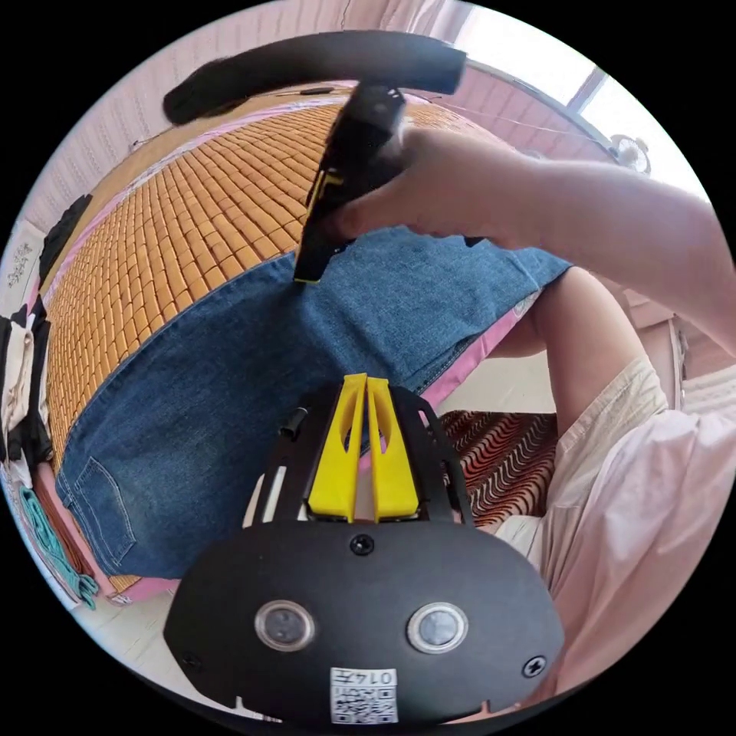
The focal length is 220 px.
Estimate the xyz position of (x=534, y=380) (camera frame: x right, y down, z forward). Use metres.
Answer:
(0.877, 0.027, 0.958)

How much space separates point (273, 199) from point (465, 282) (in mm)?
329

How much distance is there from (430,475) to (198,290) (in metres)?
0.317

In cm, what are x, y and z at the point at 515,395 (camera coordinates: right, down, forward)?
(71.5, 10.0, 92.2)

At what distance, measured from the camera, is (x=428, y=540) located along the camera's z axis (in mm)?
46

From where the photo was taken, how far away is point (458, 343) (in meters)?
0.236

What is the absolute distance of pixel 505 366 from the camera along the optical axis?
0.941m

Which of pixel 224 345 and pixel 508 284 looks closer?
pixel 224 345

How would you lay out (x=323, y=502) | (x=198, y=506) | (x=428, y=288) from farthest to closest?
(x=428, y=288)
(x=198, y=506)
(x=323, y=502)

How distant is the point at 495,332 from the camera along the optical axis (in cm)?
28.6

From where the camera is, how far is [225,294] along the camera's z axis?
0.642 ft

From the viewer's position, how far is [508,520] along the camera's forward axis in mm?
201

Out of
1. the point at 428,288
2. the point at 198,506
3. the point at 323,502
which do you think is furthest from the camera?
the point at 428,288

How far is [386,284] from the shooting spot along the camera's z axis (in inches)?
9.10

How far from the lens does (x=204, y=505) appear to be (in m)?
0.152

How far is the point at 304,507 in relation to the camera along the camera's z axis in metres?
0.060

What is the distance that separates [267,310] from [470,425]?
0.550 metres

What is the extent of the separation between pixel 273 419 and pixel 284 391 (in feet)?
0.094

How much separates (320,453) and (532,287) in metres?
0.388

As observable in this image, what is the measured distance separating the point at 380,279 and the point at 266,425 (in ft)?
0.639

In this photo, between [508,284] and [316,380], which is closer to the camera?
[316,380]

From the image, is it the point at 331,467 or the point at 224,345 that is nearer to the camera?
the point at 331,467

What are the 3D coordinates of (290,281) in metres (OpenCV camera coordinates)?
(-0.087, -0.101, 0.211)
